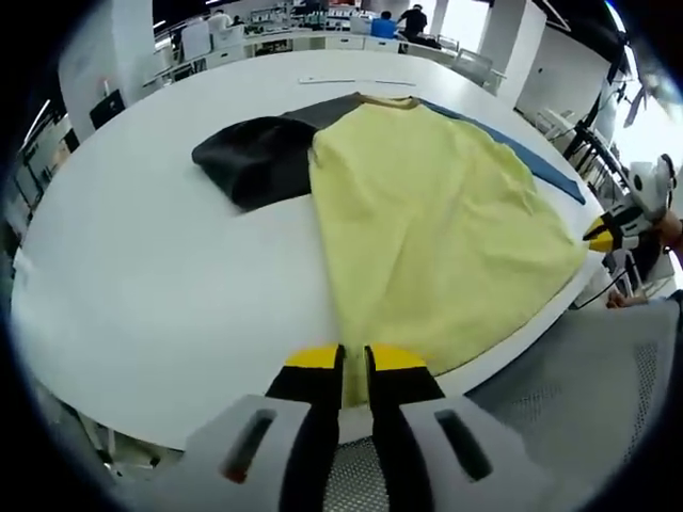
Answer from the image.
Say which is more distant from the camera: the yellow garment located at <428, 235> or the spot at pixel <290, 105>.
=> the spot at pixel <290, 105>
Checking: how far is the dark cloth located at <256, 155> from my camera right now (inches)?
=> 8.1 inches
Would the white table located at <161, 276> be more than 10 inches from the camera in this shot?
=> no
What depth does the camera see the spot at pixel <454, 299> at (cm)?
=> 16.1 centimeters
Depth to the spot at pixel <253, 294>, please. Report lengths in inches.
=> 6.0 inches
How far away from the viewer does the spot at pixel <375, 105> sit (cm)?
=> 32.7 centimeters
